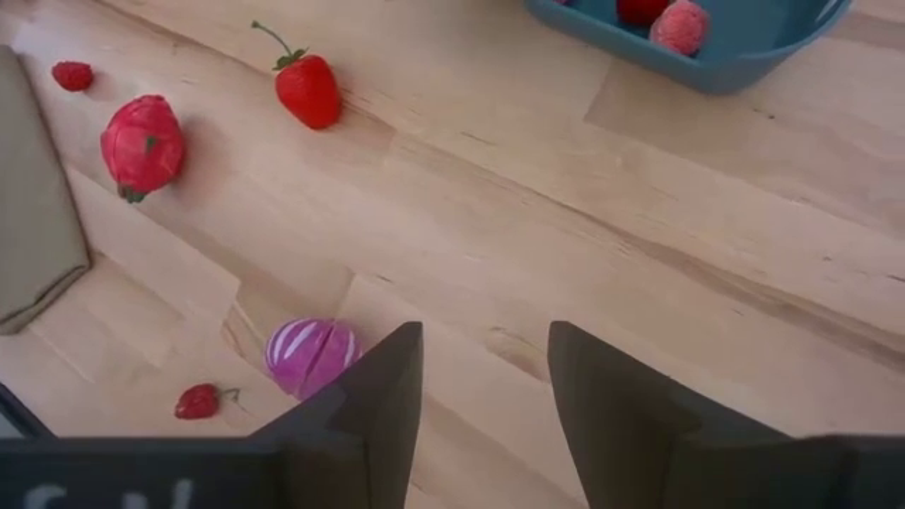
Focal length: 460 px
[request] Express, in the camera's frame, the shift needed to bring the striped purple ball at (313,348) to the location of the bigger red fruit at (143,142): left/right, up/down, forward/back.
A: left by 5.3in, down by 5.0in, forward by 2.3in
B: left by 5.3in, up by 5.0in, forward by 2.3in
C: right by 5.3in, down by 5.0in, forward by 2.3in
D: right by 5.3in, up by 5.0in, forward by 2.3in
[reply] B
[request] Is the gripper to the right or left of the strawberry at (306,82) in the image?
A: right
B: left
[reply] A
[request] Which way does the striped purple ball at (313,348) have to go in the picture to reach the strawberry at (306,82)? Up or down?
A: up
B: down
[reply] A
